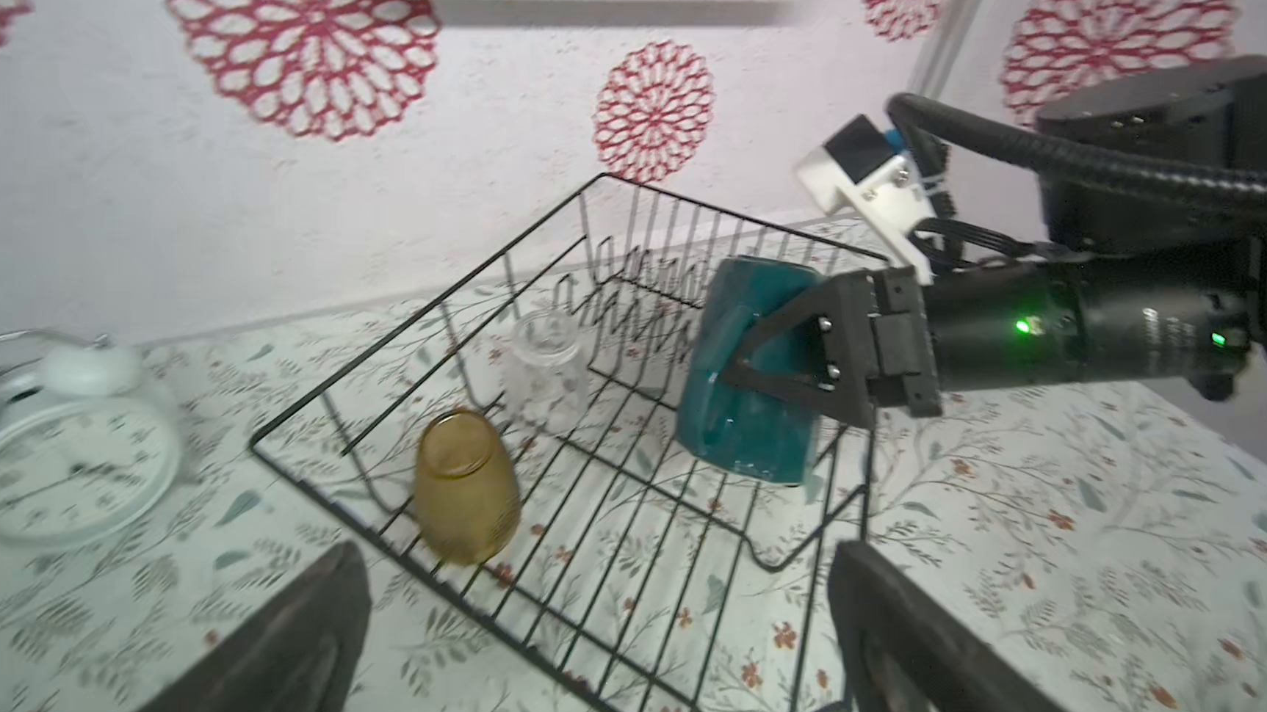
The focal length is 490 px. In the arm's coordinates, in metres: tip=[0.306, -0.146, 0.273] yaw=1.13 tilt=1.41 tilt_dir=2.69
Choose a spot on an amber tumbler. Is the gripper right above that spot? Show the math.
Amber tumbler: pixel (463, 484)
Going straight down, the gripper lands: below the picture
Gap right in the picture ≈ -0.076 m
Gap up in the picture ≈ 0.126 m
Picture right, in the arm's axes = (cos(yaw), sin(yaw)) = (cos(1.13), sin(1.13)) = (0.427, 0.904)
Picture up, in the arm's axes = (-sin(yaw), cos(yaw)) = (-0.904, 0.427)
Move = gap right × picture right + gap up × picture up = -0.076 × (0.427, 0.904) + 0.126 × (-0.904, 0.427) = (-0.146, -0.015) m
New position = tip + move = (0.306, -0.146) + (-0.146, -0.015) = (0.160, -0.161) m
Length of the move = √((-0.146)² + (-0.015)²) = 0.147 m
Lined up (within 0.02 m)? 0.147 ≥ 0.02, so no
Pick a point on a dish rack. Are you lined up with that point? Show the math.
Dish rack: pixel (649, 566)
Going straight down, the gripper lands: below the picture
Gap right in the picture ≈ 0.047 m
Gap up in the picture ≈ 0.130 m
Picture right, in the arm's axes = (cos(yaw), sin(yaw)) = (cos(1.13), sin(1.13)) = (0.427, 0.904)
Picture up, in the arm's axes = (-sin(yaw), cos(yaw)) = (-0.904, 0.427)
Move = gap right × picture right + gap up × picture up = 0.047 × (0.427, 0.904) + 0.130 × (-0.904, 0.427) = (-0.097, 0.098) m
New position = tip + move = (0.306, -0.146) + (-0.097, 0.098) = (0.209, -0.048) m
Length of the move = √((-0.097)² + 0.098²) = 0.138 m
Lined up (within 0.02 m)? 0.138 ≥ 0.02, so no
